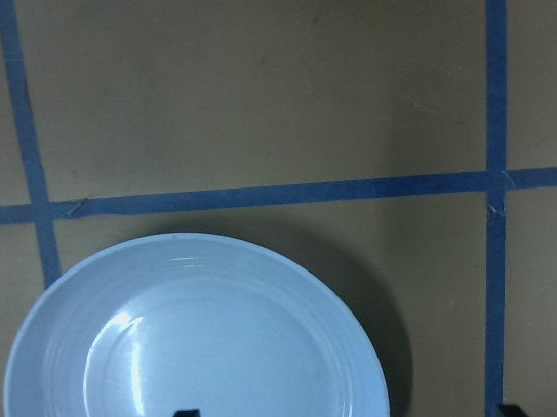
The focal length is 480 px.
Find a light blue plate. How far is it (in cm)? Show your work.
Position in the image: (166, 323)
Endpoints: (8, 362), (378, 362)
Apparent size = 378 - 8 = 370 px
Physical size ≈ 18.7 cm
Distance from the camera = focal length × physical size / apparent size = 480 × 18.7 / 370 = 24.3 cm
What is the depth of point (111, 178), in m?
0.25
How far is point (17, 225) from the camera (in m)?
0.25
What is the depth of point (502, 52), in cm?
23.1
